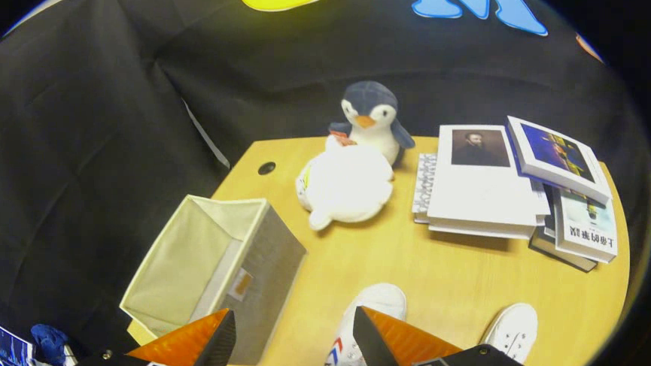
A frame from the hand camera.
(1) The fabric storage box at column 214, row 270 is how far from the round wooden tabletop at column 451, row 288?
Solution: Approximately 18.1 in.
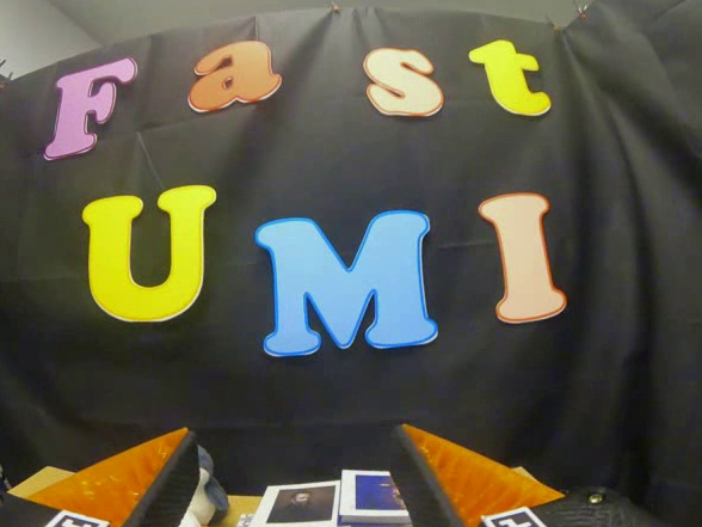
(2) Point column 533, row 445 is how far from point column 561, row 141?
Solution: Approximately 33.7 in.
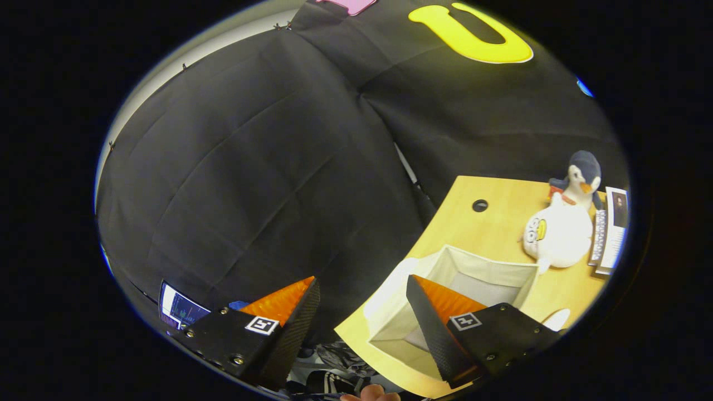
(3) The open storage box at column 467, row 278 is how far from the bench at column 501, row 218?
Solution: Approximately 9.2 in.
